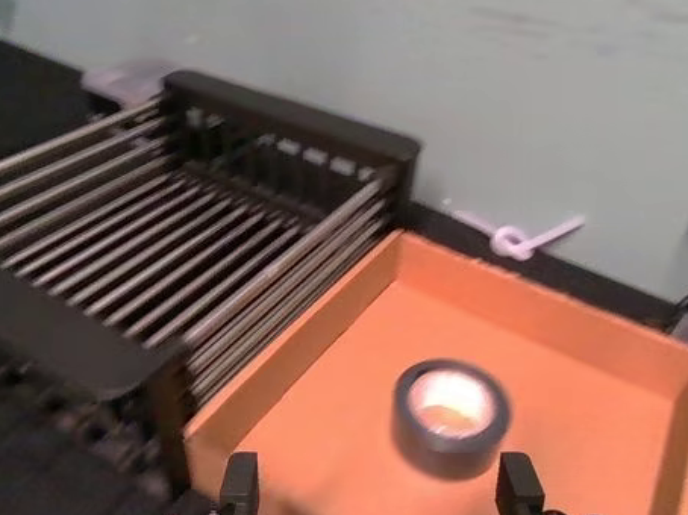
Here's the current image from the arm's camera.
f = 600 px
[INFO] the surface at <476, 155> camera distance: 45.5 cm
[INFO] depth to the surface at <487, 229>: 46.5 cm
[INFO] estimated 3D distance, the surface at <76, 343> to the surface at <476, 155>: 32.3 cm
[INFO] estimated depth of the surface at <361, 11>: 46.1 cm
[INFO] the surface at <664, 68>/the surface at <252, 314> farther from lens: the surface at <664, 68>
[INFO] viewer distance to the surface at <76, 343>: 23.0 cm
